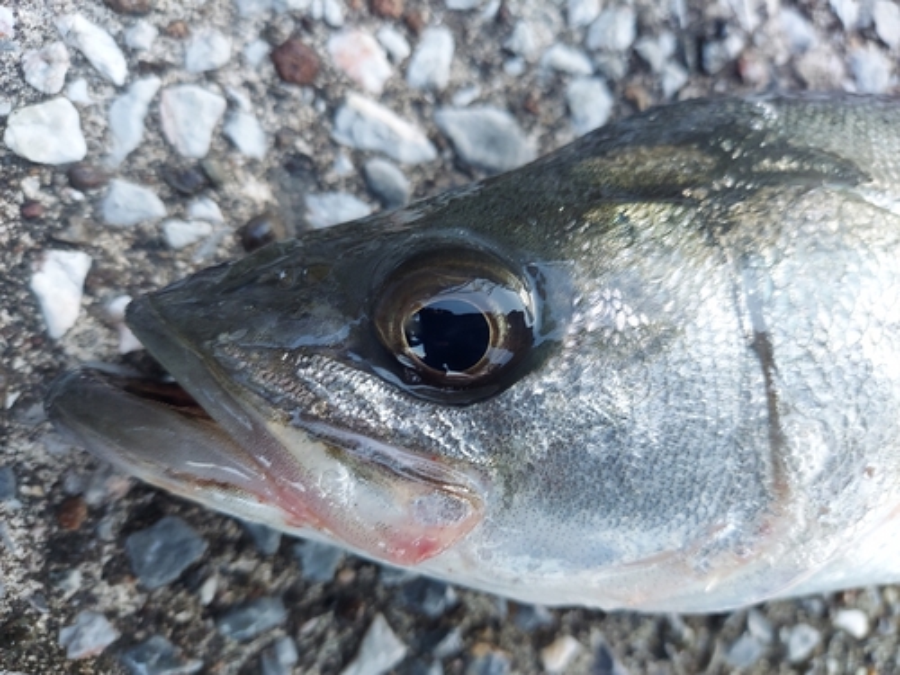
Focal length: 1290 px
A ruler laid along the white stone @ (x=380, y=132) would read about 13 millimeters.
